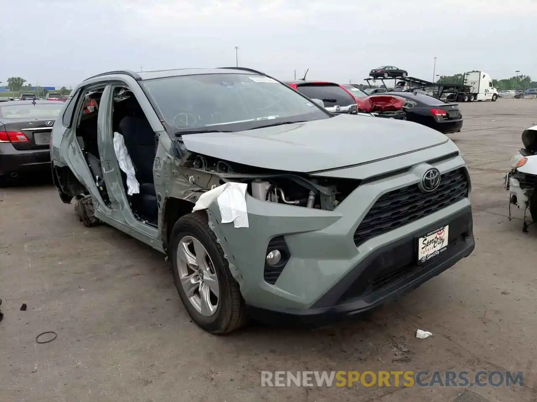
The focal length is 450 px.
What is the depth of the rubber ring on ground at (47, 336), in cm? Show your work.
Opposite edges: (35, 339), (57, 335)
Real size: about 16.1 cm
Size in pixels = sqrt((57 - 35)^2 + (339 - 335)^2) = 22 px
Distance from the camera = focal length * real size / size in pixels = 450 * 16.1 / 22 = 329.3 cm
